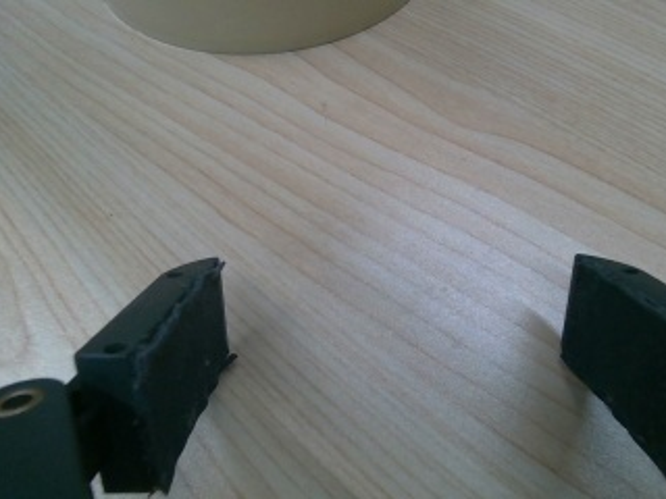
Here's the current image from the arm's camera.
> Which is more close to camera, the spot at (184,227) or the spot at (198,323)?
the spot at (198,323)
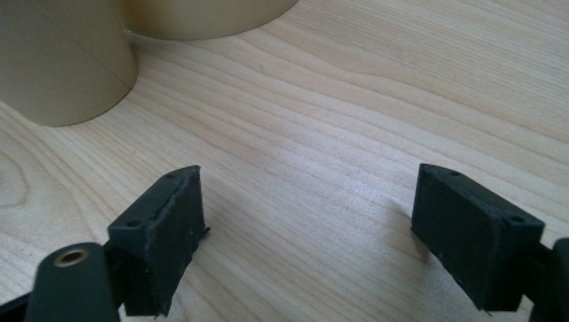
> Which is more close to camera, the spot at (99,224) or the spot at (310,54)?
the spot at (99,224)
